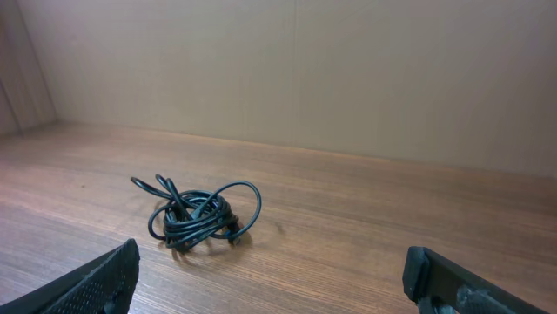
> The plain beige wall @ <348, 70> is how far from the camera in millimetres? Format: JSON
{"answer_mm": 560}
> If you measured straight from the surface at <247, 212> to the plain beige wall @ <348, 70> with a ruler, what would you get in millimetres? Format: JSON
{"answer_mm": 342}
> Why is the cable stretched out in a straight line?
It isn't; it's bundled up in loops.
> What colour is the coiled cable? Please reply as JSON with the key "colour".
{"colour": "black"}
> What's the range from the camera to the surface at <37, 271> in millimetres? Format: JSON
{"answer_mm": 338}
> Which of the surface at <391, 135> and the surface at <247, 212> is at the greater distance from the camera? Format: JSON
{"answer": "surface at <391, 135>"}
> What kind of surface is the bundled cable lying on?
A brown wood-grain tabletop
